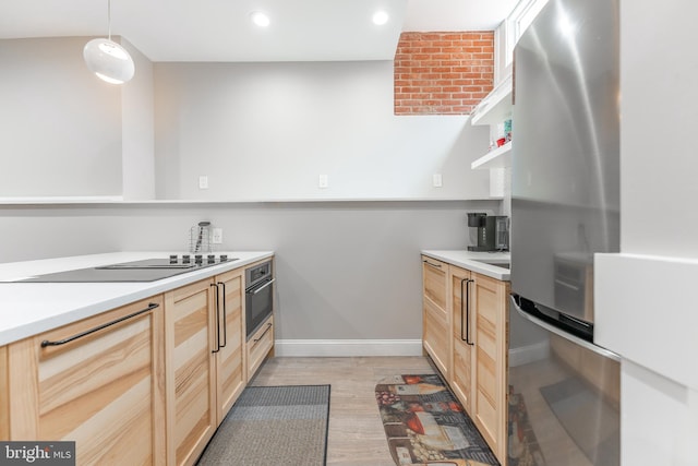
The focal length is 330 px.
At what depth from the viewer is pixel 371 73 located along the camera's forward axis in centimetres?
283

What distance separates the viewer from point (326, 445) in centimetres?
161

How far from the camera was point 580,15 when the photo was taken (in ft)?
2.62

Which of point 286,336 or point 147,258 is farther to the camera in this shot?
point 286,336

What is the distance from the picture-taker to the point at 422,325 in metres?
2.72

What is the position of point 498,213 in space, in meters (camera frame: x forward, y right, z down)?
(2.70, 1.24, -0.16)

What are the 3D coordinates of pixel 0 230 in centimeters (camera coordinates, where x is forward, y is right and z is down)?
(262, -280, -2)

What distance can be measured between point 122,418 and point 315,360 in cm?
185

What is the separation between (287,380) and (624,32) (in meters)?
2.40

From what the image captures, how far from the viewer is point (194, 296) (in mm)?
1362

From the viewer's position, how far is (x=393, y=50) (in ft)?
8.75

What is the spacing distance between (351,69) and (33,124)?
102 inches

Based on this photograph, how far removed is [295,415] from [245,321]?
0.61m

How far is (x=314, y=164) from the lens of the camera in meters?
2.83

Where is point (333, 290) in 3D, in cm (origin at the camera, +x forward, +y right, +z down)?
(274, -13, 49)

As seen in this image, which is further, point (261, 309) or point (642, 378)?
point (261, 309)

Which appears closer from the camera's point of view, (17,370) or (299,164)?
(17,370)

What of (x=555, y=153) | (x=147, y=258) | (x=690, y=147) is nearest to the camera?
(x=690, y=147)

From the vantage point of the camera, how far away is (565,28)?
2.81 ft

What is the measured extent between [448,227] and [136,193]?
8.43ft

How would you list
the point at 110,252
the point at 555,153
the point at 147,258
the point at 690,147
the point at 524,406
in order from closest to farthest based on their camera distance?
1. the point at 690,147
2. the point at 555,153
3. the point at 524,406
4. the point at 147,258
5. the point at 110,252

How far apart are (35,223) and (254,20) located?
7.78 ft

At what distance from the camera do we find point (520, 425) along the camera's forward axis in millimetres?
1137
